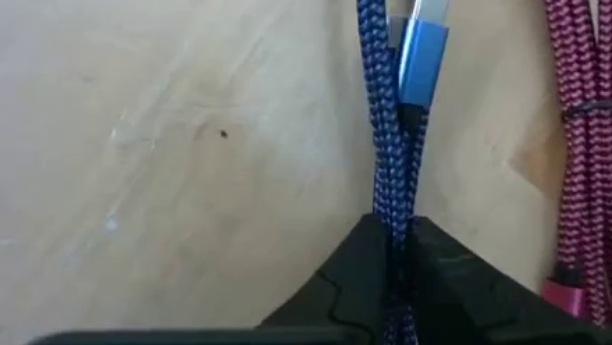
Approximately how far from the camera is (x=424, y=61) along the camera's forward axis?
0.295 feet

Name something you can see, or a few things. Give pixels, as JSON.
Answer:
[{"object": "blue cable", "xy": [395, 111]}]

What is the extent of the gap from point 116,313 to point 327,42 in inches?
2.42

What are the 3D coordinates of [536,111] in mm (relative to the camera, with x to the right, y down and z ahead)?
(57, -15, 104)

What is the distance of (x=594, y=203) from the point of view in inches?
4.17

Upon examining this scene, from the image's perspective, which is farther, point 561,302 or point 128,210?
point 561,302

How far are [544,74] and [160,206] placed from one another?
9.1 cm

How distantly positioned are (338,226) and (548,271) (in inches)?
2.41

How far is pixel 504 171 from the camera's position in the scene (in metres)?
0.10

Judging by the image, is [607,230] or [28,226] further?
[607,230]

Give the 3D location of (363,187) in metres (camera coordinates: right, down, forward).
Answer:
(0.012, 0.003, 0.091)

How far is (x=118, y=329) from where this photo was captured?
83 mm

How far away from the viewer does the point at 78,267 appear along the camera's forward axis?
0.261ft

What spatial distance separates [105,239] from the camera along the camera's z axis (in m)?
0.08

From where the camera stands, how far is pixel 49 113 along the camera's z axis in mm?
76

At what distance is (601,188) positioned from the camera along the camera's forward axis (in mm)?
105
